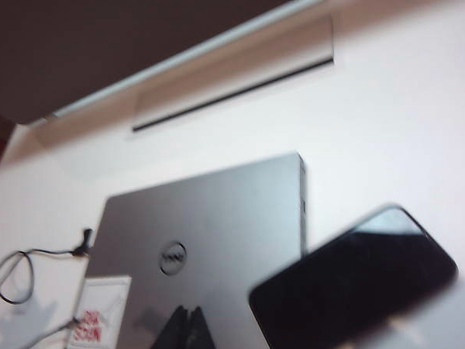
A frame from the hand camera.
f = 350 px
Relative to the point where the closed fingertips meet, find the position of the silver Dell laptop along the camera axes x right, y down, z forward. Give the answer in cm. (-2.4, 2.9, 32.2)
in camera coordinates (x right, y down, z forward), what is the position of the phone? use cm. (13.5, 6.6, 29.6)
